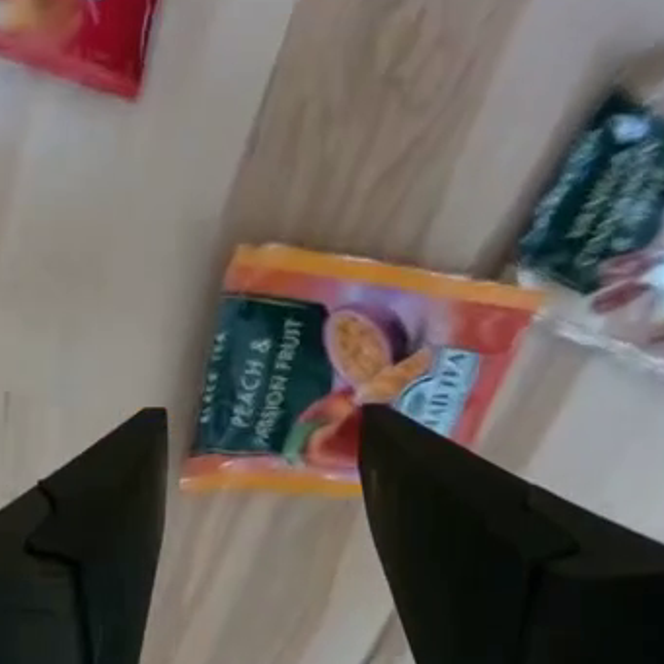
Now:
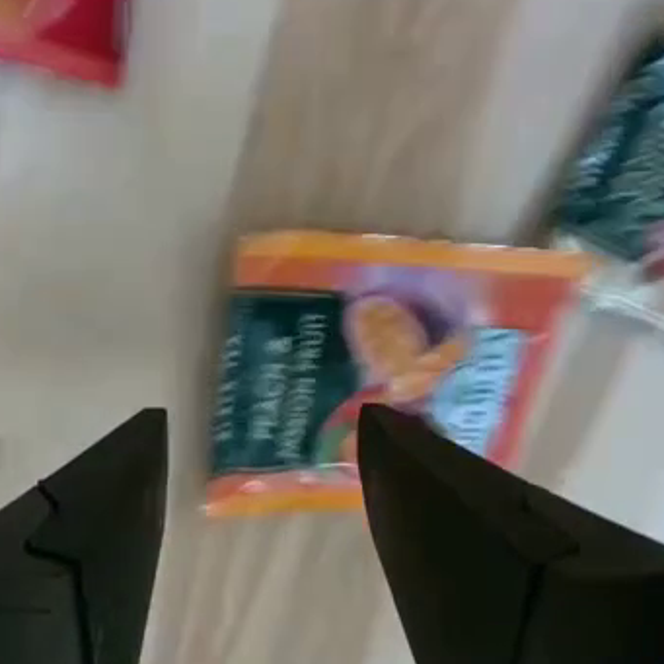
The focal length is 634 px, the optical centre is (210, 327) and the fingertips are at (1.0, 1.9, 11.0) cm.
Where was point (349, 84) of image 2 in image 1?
[342, 113]
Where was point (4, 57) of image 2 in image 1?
[36, 67]
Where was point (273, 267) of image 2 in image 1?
[261, 277]
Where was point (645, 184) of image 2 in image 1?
[600, 224]
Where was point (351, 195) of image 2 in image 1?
[335, 216]
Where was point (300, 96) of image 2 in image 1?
[298, 121]
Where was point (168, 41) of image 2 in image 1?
[183, 62]
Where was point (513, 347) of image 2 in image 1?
[469, 366]
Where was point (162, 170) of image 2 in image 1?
[168, 178]
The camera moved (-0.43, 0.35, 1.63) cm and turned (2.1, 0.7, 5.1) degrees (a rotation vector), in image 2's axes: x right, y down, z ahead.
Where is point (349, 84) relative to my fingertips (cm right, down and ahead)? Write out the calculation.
In image 1: (342, 113)
Lens distortion: small
Without the rotation = (342, 113) rotated by (-2.1, -0.7, -5.1) degrees = (314, 129)
Shift in y = 129 − 84 = 45 px
Pixels from centre = 129 − 327 = -198 px
Depth = (focal length × move down − pixels from centre × move ahead) ÷ shift = (634 × 0.35 − (-198) × 1.63) ÷ 45 = (221.9 − (-322.74)) ÷ 45 = 544.64 ÷ 45 = 12.1 cm
Right of the camera = (x − centre x) × depth ÷ focal length = (349 − 210) × 12.1 ÷ 634 = 2.7 cm
Down from the camera = (y − centre y) × depth ÷ focal length = (84 − 327) × 12.1 ÷ 634 = -4.6 cm
Offset = (right, down, depth) − fingertips = (2.7, -4.6, 12.1) − (1.0, 1.9, 11.0) = (1.7, -6.5, 1.1) cm
Between the fingers? no
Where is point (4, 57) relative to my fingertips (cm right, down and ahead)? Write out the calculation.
In image 1: (36, 67)
Lens distortion: small
Without the rotation = (36, 67) rotated by (-2.1, -0.7, -5.1) degrees = (9, 109)
Shift in y = 109 − 57 = 52 px
Pixels from centre = 109 − 327 = -218 px
Depth = (focal length × move down − pixels from centre × move ahead) ÷ shift = (634 × 0.35 − (-218) × 1.63) ÷ 52 = (221.9 − (-355.34)) ÷ 52 = 577.24 ÷ 52 = 11.1 cm
Right of the camera = (x − centre x) × depth ÷ focal length = (4 − 210) × 11.1 ÷ 634 = -3.6 cm
Down from the camera = (y − centre y) × depth ÷ focal length = (57 − 327) × 11.1 ÷ 634 = -4.7 cm
Offset = (right, down, depth) − fingertips = (-3.6, -4.7, 11.1) − (1.0, 1.9, 11.0) = (-4.6, -6.6, 0.1) cm
Between the fingers? no
